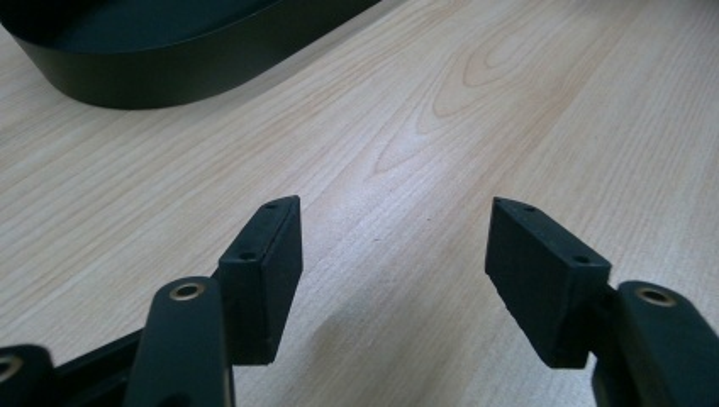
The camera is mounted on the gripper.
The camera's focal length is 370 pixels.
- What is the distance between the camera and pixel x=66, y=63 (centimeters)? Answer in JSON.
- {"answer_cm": 16.6}
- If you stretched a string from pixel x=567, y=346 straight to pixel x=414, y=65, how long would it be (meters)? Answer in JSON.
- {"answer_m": 0.167}
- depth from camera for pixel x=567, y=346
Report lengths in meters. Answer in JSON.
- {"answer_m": 0.070}
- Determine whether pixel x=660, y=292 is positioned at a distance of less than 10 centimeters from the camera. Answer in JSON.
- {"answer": true}
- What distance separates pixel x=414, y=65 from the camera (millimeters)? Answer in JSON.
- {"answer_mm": 201}
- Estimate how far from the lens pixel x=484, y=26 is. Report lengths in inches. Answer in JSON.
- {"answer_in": 8.8}
